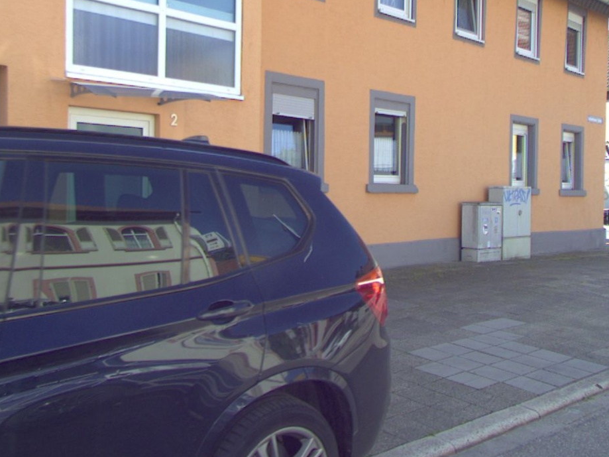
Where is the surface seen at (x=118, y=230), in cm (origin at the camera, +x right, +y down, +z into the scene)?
(-63, 1, 220)

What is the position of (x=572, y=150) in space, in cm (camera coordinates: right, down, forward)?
(670, -189, 1686)

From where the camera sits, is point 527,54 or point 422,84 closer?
point 422,84

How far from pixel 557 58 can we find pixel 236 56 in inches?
412

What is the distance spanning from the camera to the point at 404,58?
448 inches

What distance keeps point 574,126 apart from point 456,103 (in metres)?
5.03

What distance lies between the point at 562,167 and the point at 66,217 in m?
15.5

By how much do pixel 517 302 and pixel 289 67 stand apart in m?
4.39

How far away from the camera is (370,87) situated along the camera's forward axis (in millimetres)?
10853

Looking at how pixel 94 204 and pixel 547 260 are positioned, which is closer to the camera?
pixel 94 204

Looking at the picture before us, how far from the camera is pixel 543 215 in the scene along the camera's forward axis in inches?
600

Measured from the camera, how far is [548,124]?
50.0ft

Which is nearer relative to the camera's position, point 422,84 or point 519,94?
point 422,84

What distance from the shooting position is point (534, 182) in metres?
15.0

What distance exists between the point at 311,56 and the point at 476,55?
4.61 metres

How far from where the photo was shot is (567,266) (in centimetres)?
1206

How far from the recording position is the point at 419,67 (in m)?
11.7

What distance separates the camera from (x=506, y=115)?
14.0m

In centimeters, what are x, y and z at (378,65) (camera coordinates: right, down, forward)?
(123, -260, 1094)

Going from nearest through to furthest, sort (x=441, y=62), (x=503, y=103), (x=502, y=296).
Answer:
(x=502, y=296), (x=441, y=62), (x=503, y=103)

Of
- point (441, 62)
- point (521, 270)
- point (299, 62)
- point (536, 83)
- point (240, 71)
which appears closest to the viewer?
point (240, 71)

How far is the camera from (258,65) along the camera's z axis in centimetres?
909

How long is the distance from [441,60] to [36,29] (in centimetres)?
819
